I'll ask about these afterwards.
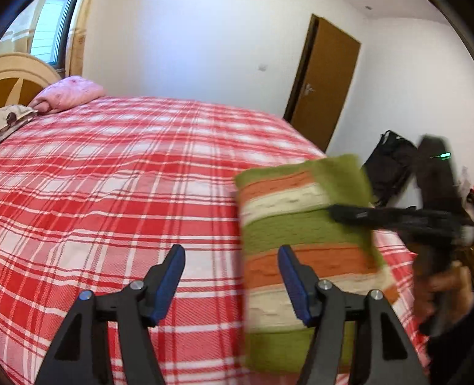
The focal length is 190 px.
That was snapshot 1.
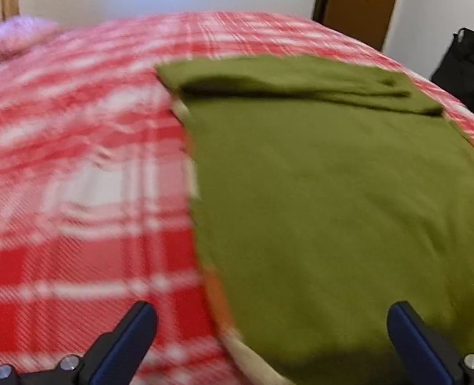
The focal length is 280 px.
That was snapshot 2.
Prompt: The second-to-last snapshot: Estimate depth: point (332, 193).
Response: Roughly 20.9 centimetres.

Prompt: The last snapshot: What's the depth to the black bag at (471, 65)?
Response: The black bag at (471, 65) sits about 131.4 centimetres away.

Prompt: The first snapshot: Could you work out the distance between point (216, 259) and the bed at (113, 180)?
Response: That's roughly 24.8 centimetres.

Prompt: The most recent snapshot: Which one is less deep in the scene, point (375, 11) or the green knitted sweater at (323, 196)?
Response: It looks like the green knitted sweater at (323, 196) is nearer.

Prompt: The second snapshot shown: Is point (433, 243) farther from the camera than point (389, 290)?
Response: Yes

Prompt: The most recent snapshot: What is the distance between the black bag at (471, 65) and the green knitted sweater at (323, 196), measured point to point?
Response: About 218.0 centimetres.

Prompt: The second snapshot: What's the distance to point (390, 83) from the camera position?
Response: Point (390, 83) sits about 39.9 centimetres away.

